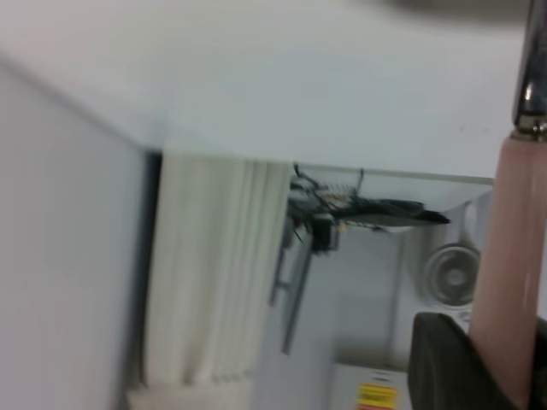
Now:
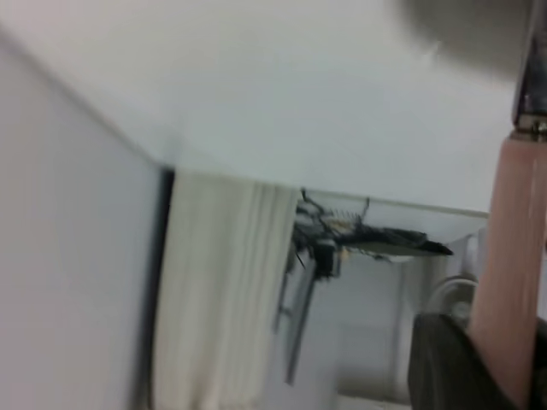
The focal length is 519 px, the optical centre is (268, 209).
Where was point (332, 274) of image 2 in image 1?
[329, 248]
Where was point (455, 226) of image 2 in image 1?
[452, 196]
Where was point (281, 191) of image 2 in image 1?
[273, 167]
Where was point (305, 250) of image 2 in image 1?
[302, 225]
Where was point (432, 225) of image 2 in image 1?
[430, 194]
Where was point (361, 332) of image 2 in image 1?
[360, 303]
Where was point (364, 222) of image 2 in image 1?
[359, 194]
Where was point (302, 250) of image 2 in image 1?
[299, 225]
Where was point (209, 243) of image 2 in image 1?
[201, 222]
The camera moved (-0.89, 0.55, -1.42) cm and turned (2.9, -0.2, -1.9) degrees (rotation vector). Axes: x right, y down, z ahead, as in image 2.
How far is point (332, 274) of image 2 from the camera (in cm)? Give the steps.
Match in image 1: (329, 248)
Lens distortion: small
Corrected for the turn = (329, 248) rotated by (-2.9, 0.2, 1.9) degrees = (329, 277)
Parallax in x = 329 − 332 = -3 px, too small to triangulate
Estimated depth ≈ 203.6 cm
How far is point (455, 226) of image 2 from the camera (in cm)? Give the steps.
Match in image 1: (452, 196)
Lens distortion: small
Corrected for the turn = (452, 196) rotated by (-2.9, 0.2, 1.9) degrees = (454, 228)
Parallax in y = 228 − 226 = 2 px, too small to triangulate
Estimated depth ≈ 117.5 cm
